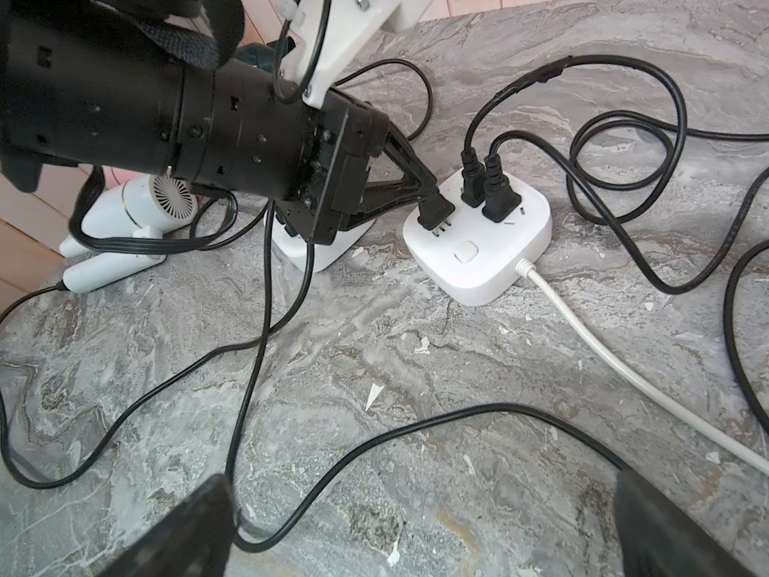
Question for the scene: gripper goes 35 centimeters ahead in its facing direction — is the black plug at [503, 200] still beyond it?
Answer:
No.
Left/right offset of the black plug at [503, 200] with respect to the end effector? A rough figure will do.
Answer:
That's 5 centimeters right.
